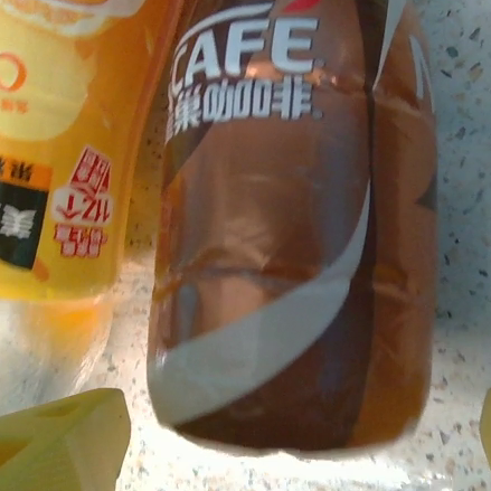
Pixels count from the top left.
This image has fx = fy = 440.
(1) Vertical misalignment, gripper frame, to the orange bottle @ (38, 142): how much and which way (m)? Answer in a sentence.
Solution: Relative to where the jaws point in the wrist view, the orange bottle @ (38, 142) is 0.051 m up.
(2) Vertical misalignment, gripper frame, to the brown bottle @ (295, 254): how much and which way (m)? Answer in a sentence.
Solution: Relative to where the jaws point in the wrist view, the brown bottle @ (295, 254) is 0.041 m up.
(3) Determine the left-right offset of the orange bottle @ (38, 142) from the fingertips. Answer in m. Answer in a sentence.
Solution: The lateral offset of the orange bottle @ (38, 142) from the gripper fingertips is 0.058 m left.
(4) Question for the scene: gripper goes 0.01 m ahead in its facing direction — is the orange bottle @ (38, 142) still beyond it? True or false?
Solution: true
